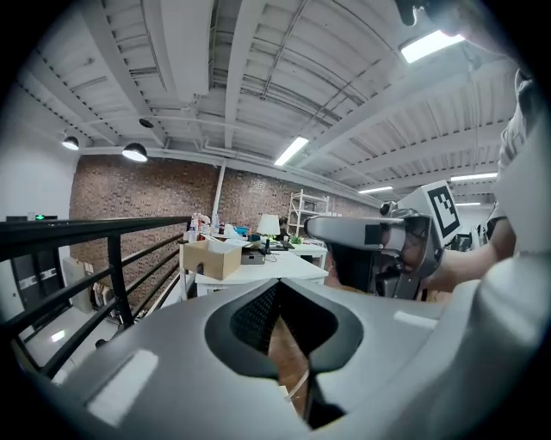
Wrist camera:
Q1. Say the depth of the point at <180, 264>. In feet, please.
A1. 3.7

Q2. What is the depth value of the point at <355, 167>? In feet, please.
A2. 11.1

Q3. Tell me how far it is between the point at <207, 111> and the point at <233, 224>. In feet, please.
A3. 9.1

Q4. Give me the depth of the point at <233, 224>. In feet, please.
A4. 11.4

